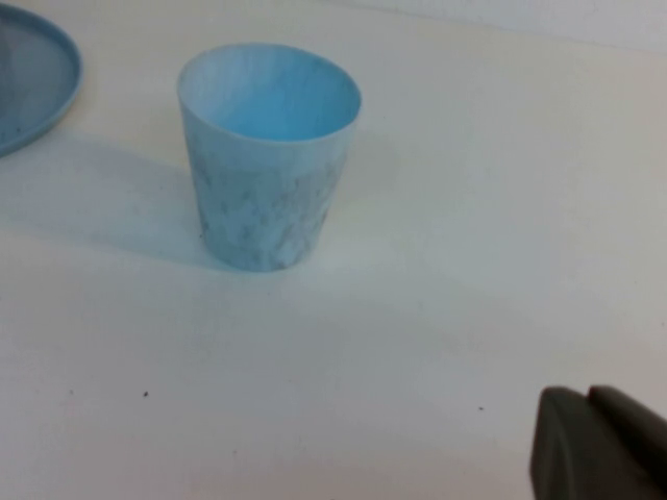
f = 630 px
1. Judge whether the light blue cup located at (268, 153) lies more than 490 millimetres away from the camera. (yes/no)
No
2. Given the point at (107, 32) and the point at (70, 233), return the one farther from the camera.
The point at (107, 32)
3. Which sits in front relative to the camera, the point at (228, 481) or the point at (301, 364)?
The point at (228, 481)
